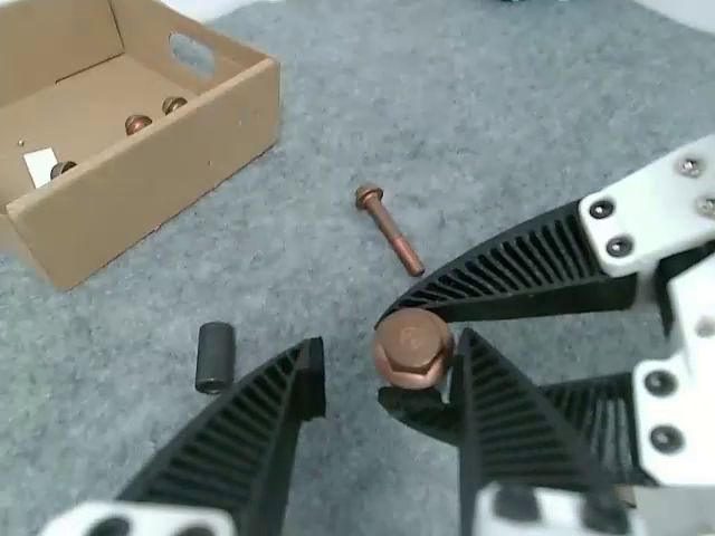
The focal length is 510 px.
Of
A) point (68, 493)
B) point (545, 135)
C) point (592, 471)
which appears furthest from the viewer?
point (545, 135)

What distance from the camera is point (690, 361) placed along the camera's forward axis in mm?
101

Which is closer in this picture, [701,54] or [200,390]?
[200,390]

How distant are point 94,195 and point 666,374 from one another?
238 mm

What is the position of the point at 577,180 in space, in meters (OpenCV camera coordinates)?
(0.150, -0.054, 0.332)

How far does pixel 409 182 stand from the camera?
1.029 feet

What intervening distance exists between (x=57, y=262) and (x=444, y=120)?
0.250 m

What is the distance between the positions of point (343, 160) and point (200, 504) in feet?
0.860

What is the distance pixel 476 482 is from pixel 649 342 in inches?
10.00

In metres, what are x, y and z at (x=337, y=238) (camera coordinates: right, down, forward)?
(-0.005, -0.014, 0.285)

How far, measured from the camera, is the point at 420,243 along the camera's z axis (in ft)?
0.954

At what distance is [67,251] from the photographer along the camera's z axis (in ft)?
0.787

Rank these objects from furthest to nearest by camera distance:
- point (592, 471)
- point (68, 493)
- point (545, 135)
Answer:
point (545, 135)
point (68, 493)
point (592, 471)

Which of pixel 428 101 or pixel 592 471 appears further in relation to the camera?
pixel 428 101

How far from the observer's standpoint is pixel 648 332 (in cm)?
28.6

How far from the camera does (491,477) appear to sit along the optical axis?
7.7cm

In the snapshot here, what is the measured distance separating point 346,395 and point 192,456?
15.9 centimetres

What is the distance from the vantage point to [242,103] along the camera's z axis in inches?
11.42

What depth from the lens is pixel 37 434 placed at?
8.42 inches

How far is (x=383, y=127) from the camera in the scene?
1.118 ft

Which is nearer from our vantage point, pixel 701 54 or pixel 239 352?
pixel 239 352

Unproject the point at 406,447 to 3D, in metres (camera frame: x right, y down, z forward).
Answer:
(0.027, 0.084, 0.232)

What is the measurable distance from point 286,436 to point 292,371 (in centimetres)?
1.8
